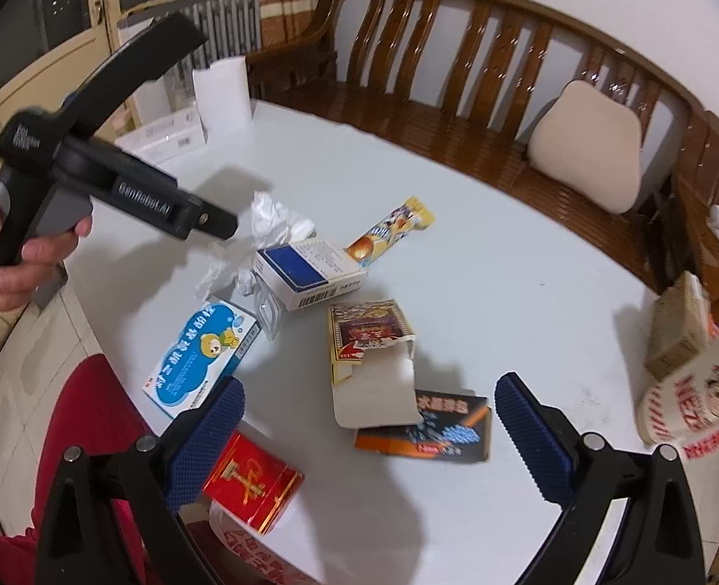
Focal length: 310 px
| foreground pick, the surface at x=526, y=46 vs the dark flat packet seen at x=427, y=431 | the dark flat packet seen at x=427, y=431 |
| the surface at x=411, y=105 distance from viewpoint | 42.3 in |
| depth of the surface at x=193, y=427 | 3.0 in |
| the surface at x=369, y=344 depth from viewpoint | 8.0 in |
